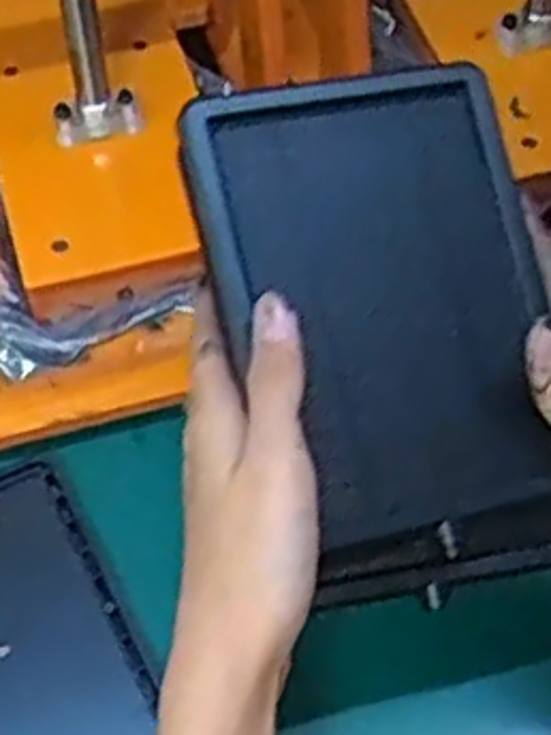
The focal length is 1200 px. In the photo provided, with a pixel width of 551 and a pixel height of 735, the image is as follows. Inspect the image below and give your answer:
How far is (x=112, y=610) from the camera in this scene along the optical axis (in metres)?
0.495

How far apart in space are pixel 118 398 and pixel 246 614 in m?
0.200

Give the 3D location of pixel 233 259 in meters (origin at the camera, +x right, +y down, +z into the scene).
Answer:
(-0.014, -0.036, 0.414)

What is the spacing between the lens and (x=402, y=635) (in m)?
0.491

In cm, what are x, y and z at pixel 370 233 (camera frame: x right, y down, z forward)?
(3.3, -4.6, 42.2)

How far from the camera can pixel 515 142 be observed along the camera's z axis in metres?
0.582

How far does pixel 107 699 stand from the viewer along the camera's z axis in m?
0.476

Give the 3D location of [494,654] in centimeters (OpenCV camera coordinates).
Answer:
(9.3, 12.2, 50.1)

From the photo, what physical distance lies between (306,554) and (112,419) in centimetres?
19.4

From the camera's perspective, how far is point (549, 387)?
0.406m

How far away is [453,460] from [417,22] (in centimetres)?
29.8

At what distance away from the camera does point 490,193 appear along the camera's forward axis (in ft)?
1.426

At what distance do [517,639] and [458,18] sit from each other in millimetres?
312

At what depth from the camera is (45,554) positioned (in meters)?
0.509

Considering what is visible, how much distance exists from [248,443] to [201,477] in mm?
23

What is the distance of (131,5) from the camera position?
0.636 meters

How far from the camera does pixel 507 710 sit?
482mm

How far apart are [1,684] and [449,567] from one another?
0.631 ft
